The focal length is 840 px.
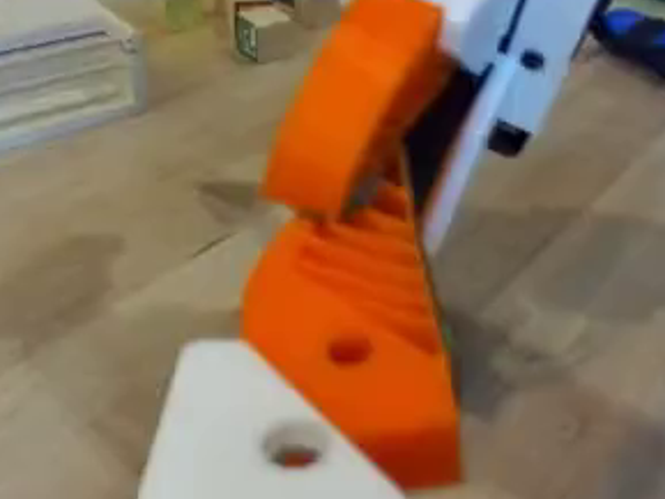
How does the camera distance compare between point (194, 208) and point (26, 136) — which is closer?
point (194, 208)

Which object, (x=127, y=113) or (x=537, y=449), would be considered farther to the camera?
(x=127, y=113)

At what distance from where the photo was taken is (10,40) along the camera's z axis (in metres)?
0.510

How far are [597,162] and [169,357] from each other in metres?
0.309

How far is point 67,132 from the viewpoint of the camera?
527mm

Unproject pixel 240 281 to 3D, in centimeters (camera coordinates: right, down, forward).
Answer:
(-4.5, 1.6, 42.7)

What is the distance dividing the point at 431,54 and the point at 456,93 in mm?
84

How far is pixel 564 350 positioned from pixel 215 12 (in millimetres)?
421

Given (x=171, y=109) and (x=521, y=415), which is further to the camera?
(x=171, y=109)

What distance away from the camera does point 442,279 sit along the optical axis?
0.436m

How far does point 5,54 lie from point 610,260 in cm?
37.2

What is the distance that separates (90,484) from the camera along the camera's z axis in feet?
1.091

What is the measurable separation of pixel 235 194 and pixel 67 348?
14.0 centimetres

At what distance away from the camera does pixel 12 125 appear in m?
0.513

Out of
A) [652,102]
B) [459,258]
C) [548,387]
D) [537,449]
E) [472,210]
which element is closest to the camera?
[537,449]

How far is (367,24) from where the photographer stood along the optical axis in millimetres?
173

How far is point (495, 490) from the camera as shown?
1.099 ft

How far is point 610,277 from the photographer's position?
446 mm

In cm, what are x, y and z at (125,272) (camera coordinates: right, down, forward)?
(-10.2, 1.1, 43.0)

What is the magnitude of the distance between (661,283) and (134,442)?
28.1 cm

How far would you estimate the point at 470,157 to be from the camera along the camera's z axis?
269 millimetres

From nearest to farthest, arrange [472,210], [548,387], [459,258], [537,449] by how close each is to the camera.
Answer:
[537,449] → [548,387] → [459,258] → [472,210]

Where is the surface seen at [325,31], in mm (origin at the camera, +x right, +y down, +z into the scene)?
(-4, -175, 670)
